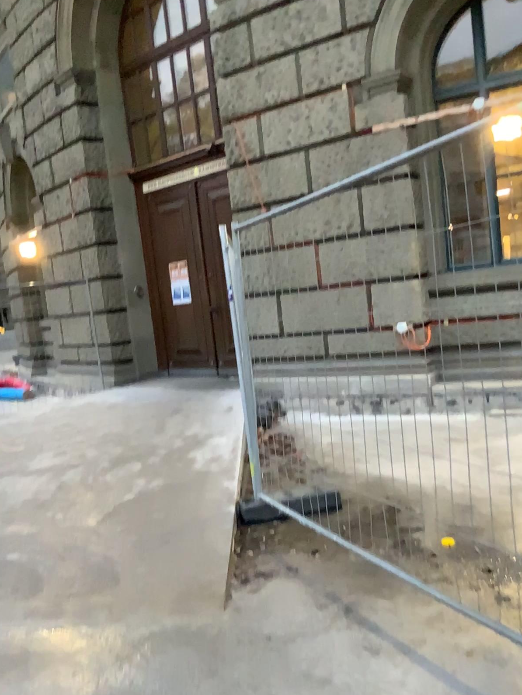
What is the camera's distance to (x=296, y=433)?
13.1 ft

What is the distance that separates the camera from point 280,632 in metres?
3.01

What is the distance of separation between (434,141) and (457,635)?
6.44 ft

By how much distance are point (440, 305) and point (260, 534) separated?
7.45 feet

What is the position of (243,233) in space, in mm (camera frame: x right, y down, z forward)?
(-104, -697, 4253)

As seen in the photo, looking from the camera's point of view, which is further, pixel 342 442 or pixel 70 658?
pixel 342 442

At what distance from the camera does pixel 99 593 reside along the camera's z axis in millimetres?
3580

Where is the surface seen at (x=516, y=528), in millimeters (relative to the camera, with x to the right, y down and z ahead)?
(893, 633, 2449)

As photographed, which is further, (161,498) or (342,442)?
(161,498)

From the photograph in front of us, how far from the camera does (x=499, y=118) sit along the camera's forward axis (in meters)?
2.24

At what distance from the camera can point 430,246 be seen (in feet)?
8.78

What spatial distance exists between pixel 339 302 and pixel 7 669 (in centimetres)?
220

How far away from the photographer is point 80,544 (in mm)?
4287

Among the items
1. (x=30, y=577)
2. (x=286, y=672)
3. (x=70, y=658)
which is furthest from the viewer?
(x=30, y=577)

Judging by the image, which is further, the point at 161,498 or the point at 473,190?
the point at 161,498

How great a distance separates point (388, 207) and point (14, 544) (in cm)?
316

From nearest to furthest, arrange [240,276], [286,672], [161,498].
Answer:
[286,672] → [240,276] → [161,498]

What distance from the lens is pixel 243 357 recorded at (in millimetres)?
4564

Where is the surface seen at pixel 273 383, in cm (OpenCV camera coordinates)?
(8, 22, 424)

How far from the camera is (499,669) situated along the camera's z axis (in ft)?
8.47

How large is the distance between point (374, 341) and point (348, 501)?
920 millimetres

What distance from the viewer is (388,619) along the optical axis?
3.06 metres

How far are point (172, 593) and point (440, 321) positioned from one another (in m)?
1.95
